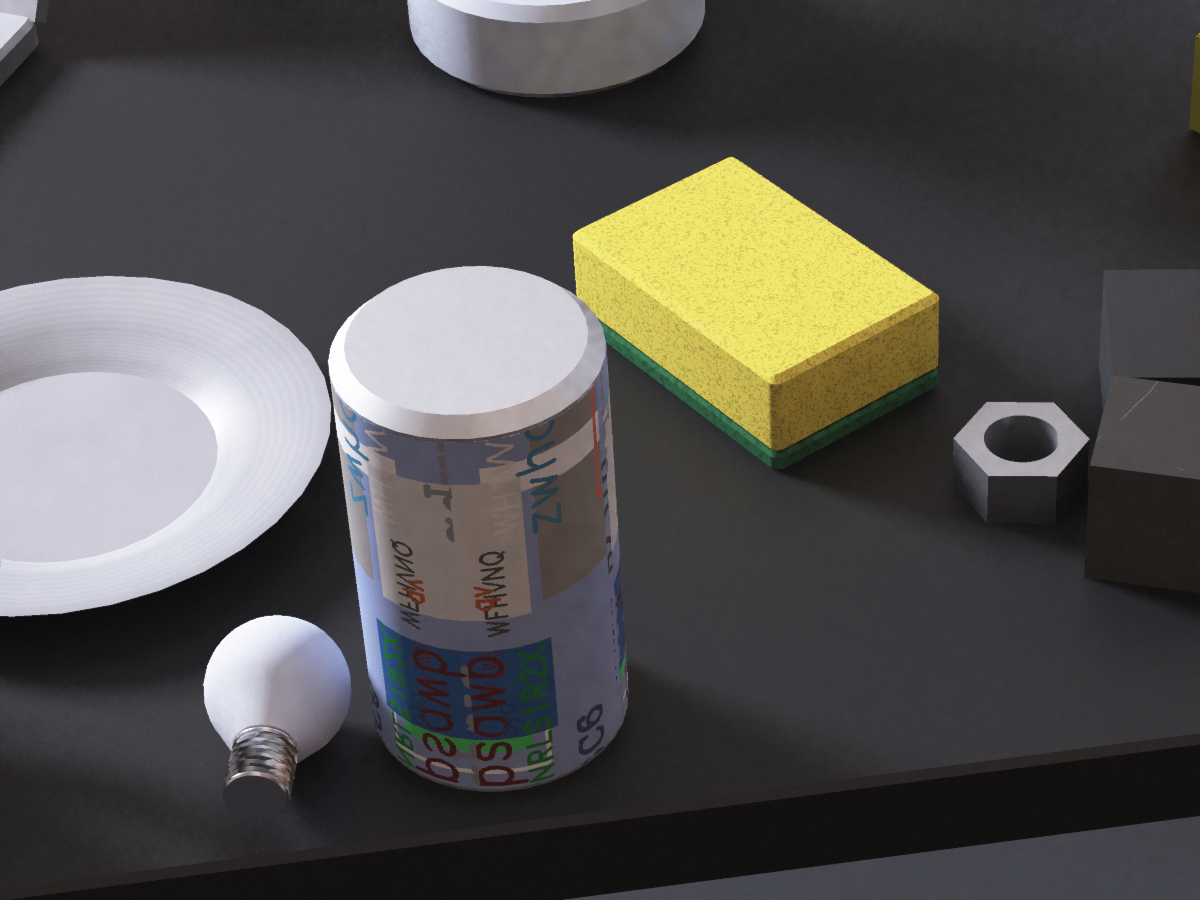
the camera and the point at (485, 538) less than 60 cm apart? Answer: no
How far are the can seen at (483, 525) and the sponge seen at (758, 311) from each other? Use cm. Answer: 18.1
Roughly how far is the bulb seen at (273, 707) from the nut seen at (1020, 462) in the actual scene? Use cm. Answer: 21.9
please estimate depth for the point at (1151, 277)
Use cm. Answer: 95.2
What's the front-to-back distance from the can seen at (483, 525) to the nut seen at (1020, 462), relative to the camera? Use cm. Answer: 12.4
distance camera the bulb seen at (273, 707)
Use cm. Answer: 84.0
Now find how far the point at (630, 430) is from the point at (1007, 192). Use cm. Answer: 16.1
